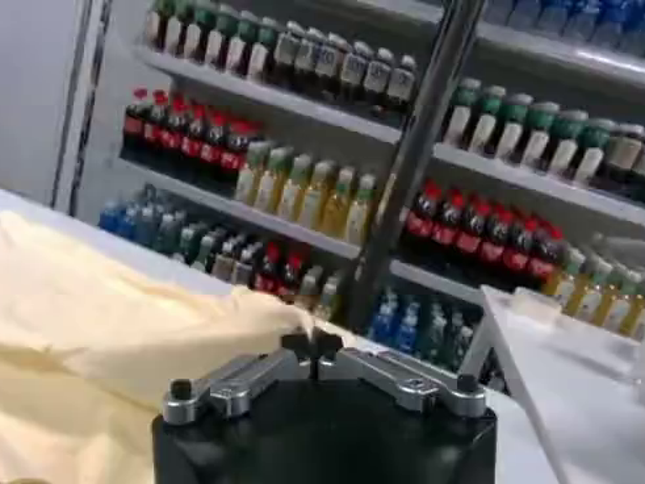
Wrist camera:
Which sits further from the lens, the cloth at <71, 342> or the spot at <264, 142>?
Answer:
The spot at <264, 142>
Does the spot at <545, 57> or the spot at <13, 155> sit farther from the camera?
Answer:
The spot at <13, 155>
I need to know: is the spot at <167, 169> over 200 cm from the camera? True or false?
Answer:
False
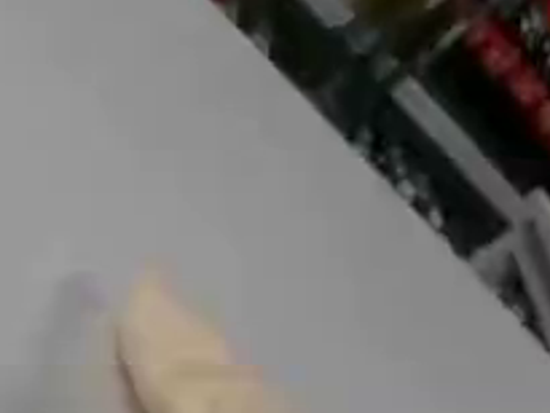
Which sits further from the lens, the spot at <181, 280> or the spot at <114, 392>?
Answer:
The spot at <181, 280>
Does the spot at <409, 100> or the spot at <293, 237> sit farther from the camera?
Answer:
The spot at <409, 100>
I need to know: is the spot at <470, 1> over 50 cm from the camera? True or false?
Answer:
True
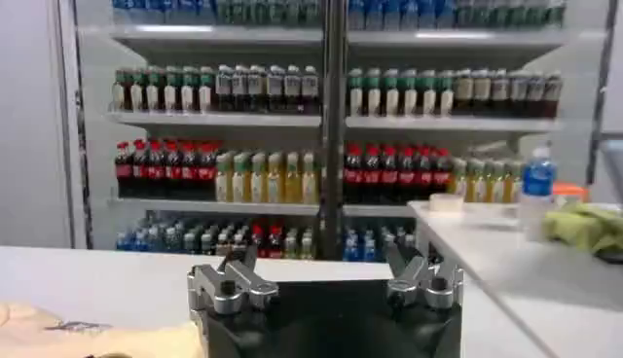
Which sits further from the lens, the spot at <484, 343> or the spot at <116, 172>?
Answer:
The spot at <116, 172>
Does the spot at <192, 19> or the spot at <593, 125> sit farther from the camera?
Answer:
The spot at <192, 19>
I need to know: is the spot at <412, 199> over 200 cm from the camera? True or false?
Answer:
False
